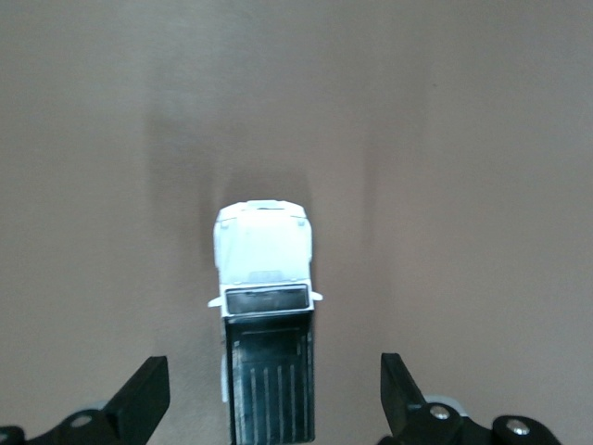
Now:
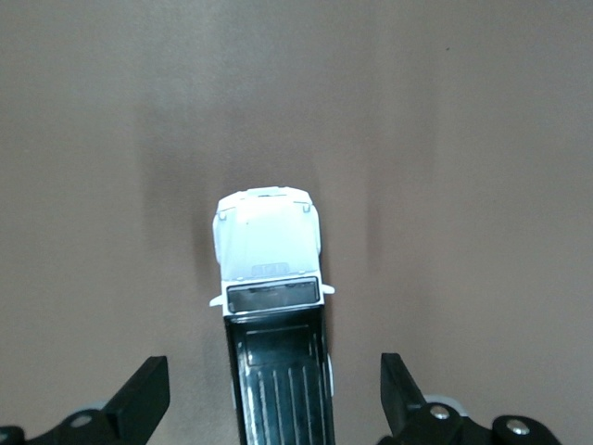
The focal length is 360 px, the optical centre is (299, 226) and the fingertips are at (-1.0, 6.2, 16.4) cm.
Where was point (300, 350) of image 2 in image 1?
[289, 350]
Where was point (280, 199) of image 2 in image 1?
[277, 213]
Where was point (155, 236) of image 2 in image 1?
[156, 237]
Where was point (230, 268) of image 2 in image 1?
[229, 273]
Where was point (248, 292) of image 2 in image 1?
[245, 295]
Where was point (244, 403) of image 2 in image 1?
[235, 397]
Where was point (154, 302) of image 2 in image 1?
[152, 298]
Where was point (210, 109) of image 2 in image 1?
[217, 123]
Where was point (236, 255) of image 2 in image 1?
[235, 261]
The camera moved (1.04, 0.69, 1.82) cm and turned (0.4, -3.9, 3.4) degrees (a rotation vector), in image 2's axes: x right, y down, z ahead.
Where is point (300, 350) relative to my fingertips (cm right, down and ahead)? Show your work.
Same point in image 1: (289, 350)
Lens distortion: small
Without the rotation = (289, 350) rotated by (-0.4, 3.9, -3.4) degrees = (321, 353)
Shift in x = 321 - 300 = 21 px
Pixels from centre = 321 - 299 = 22 px
Depth = (focal length * move right - pixels from centre * move ahead) / shift = (360 * 1.04 - 22 * 1.82) / 21 = (374.4 - 40.04) / 21 = 334.36 / 21 = 15.9 cm
Right of the camera = (x - centre x) * depth / focal length = (300 - 299) * 15.9 / 360 = 0.0 cm
Down from the camera = (y - centre y) * depth / focal length = (350 - 226) * 15.9 / 360 = 5.5 cm
From the fingertips = (right, down, depth) - fingertips = (0.0, 5.5, 15.9) - (-1.0, 6.2, 16.4) = (1.0, -0.7, -0.5) cm
If I closed now, would that point be between the fingertips? yes
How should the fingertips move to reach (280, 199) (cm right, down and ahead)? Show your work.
Same point in image 1: (277, 213)
Lens distortion: small
Without the rotation = (277, 213) rotated by (-0.4, 3.9, -3.4) degrees = (301, 216)
Shift in x = 301 - 280 = 21 px
Pixels from centre = 301 - 299 = 2 px
Depth = (focal length * move right - pixels from centre * move ahead) / shift = (360 * 1.04 - 2 * 1.82) / 21 = (374.4 - 3.64) / 21 = 370.76 / 21 = 17.7 cm
Right of the camera = (x - centre x) * depth / focal length = (280 - 299) * 17.7 / 360 = -0.9 cm
Down from the camera = (y - centre y) * depth / focal length = (199 - 226) * 17.7 / 360 = -1.3 cm
From the fingertips = (right, down, depth) - fingertips = (-0.9, -1.3, 17.7) - (-1.0, 6.2, 16.4) = (0.1, -7.5, 1.3) cm
If I closed now, would that point be between the fingertips? no
